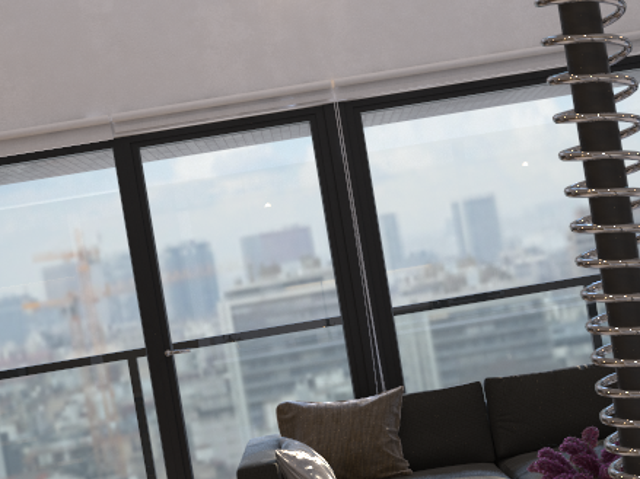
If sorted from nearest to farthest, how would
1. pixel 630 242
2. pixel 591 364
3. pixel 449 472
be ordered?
pixel 630 242, pixel 449 472, pixel 591 364

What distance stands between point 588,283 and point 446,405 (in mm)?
1072

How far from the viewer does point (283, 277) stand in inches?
242

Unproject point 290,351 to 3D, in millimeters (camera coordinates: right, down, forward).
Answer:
(-138, 535, 6131)

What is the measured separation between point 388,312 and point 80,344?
1.46 metres

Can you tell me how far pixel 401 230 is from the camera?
6.16 meters

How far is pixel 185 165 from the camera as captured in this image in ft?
20.2

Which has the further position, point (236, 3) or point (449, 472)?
point (236, 3)

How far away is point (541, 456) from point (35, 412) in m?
3.08

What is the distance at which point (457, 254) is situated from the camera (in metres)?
6.16

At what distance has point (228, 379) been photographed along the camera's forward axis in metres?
6.12

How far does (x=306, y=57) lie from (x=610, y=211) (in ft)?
19.1

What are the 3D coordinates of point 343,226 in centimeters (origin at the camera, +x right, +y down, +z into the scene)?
(11, -6, 610)

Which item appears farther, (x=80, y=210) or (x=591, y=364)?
(x=80, y=210)

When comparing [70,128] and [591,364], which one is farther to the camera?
[70,128]

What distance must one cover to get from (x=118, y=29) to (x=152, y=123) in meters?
0.46

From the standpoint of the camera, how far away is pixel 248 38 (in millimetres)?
6104

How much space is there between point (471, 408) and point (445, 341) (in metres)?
0.64

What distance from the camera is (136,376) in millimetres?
6107

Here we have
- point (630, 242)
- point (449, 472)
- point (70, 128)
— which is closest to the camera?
point (630, 242)

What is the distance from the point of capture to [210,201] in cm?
616

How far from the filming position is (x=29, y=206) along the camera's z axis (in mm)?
6137

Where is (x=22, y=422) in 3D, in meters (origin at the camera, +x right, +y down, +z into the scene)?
(-1.40, 0.87, 6.10)
